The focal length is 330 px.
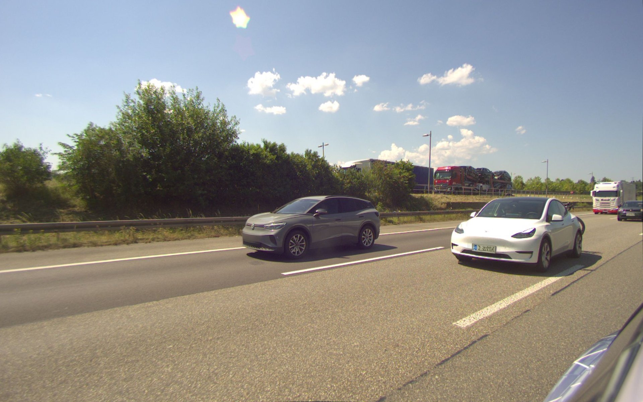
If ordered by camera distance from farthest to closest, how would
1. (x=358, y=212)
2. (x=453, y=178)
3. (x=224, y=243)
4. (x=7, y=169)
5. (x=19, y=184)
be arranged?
(x=453, y=178), (x=19, y=184), (x=7, y=169), (x=224, y=243), (x=358, y=212)

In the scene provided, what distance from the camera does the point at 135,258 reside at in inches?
325

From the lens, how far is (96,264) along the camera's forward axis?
756cm

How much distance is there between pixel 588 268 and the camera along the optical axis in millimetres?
7345

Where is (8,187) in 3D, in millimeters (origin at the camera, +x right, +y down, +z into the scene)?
(-12418, -393, 13371)

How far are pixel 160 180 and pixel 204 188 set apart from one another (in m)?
2.03

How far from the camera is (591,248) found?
10.4 meters

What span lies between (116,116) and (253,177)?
699 centimetres

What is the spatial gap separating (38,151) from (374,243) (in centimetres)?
1420

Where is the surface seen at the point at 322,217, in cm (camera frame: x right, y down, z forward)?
(15, 53, 908)

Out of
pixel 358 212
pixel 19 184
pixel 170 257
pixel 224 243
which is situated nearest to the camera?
pixel 170 257

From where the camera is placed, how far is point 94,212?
45.8 ft

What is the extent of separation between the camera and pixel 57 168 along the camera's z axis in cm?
1324

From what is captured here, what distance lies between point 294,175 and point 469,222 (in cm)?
1357

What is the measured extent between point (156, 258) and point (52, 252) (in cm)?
331

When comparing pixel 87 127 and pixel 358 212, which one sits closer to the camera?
pixel 358 212

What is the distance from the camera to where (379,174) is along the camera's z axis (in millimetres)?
26503

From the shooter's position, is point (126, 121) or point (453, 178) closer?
point (126, 121)

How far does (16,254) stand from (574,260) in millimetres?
14372

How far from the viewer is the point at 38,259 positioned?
321 inches

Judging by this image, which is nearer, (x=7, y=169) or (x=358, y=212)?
(x=358, y=212)

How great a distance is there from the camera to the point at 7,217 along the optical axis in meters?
12.4

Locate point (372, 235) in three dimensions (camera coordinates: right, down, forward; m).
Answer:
(1.74, 1.17, 10.48)
